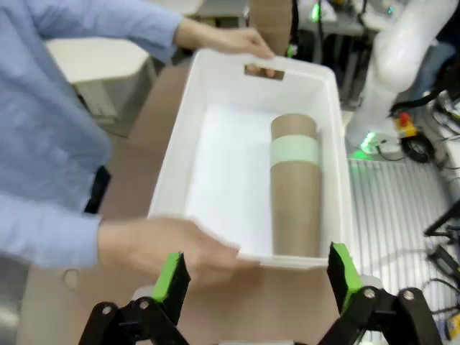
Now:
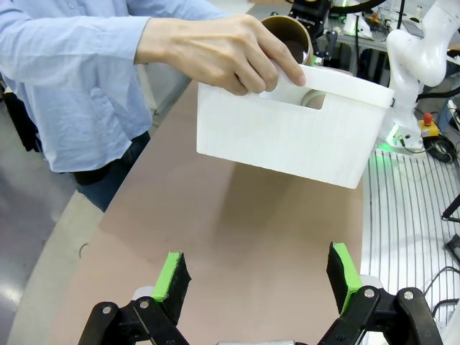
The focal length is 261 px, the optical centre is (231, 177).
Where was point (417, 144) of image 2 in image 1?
[393, 147]
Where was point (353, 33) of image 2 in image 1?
[315, 19]
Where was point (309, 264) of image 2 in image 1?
[291, 313]
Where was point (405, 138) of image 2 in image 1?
[381, 143]
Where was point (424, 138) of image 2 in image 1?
[400, 139]
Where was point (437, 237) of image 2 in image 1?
[419, 248]
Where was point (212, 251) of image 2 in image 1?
[192, 312]
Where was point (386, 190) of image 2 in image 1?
[364, 204]
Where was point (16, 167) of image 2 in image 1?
out of view
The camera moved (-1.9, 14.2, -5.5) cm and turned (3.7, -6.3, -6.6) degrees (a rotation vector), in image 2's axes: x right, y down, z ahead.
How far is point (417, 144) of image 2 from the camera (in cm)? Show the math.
Same point in image 1: (393, 147)
Lens distortion: too large to triangulate
Estimated depth: about 81.1 cm
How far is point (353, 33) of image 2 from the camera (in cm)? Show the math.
Same point in image 1: (315, 19)
Lens distortion: too large to triangulate
Estimated depth: about 157.5 cm
